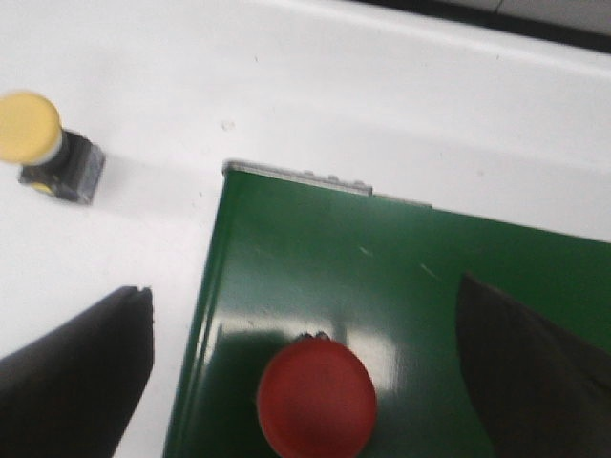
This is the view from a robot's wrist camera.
Q1. So how far away from us is the point at x=508, y=228 in this picture? Give it in inches.
A1. 10 inches, roughly.

Q2. So how far away from us is the point at x=412, y=306 in this picture? Give it in inches.
A2. 9 inches, roughly.

Q3. So how far away from us is the point at x=152, y=14 in this picture? Give it in inches.
A3. 14 inches, roughly.

Q4. So how far away from us is the point at x=200, y=273 in this picture? Give it in inches.
A4. 12 inches, roughly.

Q5. So how far away from us is the point at x=161, y=223 in this picture? Give it in inches.
A5. 12 inches, roughly.

Q6. So how far away from us is the point at x=224, y=374 in this picture? Give it in inches.
A6. 9 inches, roughly.

